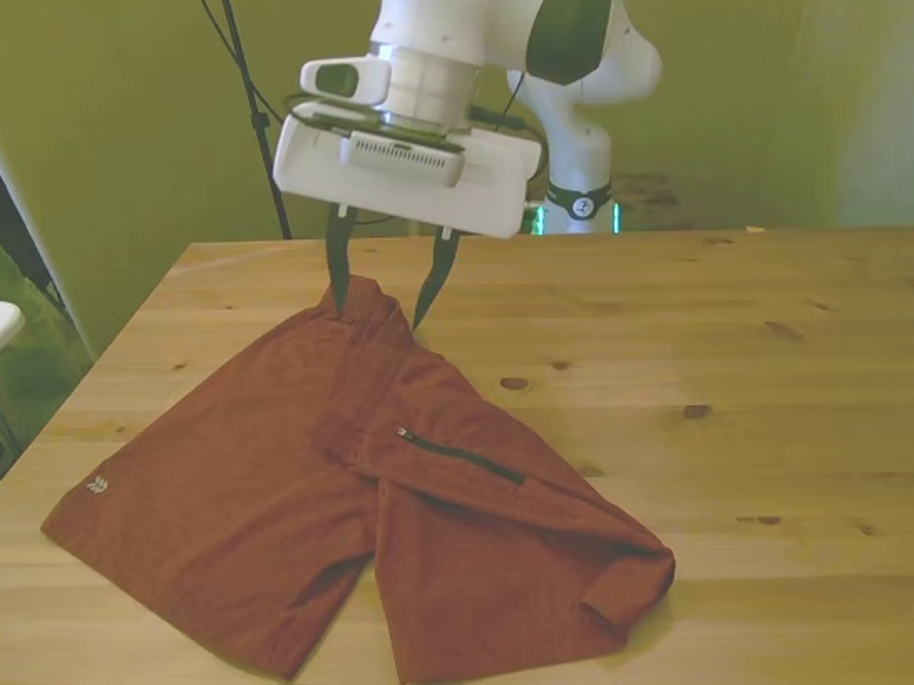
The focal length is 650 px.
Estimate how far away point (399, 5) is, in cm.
45.3
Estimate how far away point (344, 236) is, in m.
0.531
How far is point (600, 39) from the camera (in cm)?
51.9
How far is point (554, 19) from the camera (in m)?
0.505
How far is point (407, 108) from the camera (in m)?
0.466
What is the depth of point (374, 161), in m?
0.504
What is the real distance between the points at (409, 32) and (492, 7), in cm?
6.7
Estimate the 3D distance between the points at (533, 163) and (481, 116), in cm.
5.5
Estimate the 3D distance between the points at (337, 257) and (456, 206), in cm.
10.8
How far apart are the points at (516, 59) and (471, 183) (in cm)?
11.7
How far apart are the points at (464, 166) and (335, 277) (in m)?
0.143
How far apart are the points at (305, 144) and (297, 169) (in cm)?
2.1
